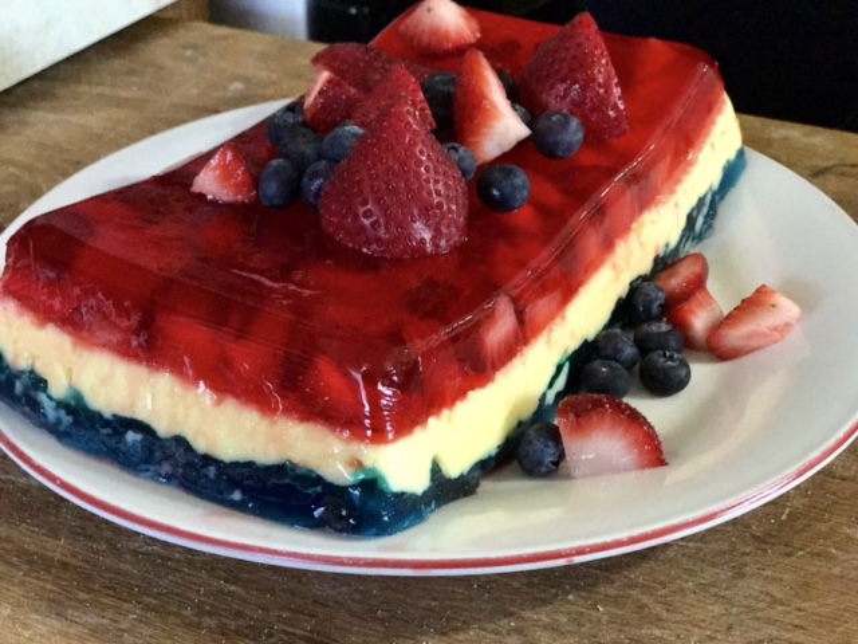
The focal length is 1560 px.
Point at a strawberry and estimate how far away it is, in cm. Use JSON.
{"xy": [396, 192], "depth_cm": 36.7}
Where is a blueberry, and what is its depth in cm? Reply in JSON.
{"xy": [440, 98], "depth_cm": 42.4}
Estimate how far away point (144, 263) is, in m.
0.365
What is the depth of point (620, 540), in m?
0.334
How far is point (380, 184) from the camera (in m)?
0.369
